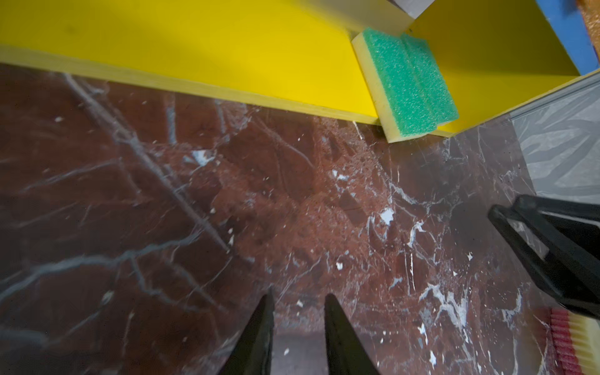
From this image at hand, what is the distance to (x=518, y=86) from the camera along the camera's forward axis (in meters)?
0.259

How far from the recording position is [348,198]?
0.620 feet

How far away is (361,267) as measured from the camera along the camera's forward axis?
17.6cm

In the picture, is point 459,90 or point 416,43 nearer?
point 416,43

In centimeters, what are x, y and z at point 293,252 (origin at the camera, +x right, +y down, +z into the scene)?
(-0.3, 4.3, 14.9)

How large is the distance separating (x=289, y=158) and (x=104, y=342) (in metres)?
0.138

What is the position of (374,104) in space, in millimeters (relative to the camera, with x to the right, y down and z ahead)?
(82, -83, 227)

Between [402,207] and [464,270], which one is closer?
[402,207]

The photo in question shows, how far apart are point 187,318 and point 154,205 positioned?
0.059 meters

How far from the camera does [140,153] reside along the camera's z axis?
0.385 feet

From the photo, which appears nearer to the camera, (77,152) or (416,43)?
(77,152)

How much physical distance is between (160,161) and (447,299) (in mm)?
287

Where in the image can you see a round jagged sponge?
(571, 344)

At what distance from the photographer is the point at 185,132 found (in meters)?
0.133

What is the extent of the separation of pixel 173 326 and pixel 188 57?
14.6 cm

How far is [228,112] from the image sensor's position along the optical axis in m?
0.151

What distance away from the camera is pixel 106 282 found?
9.7 centimetres

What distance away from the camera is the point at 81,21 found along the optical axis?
4.30 inches
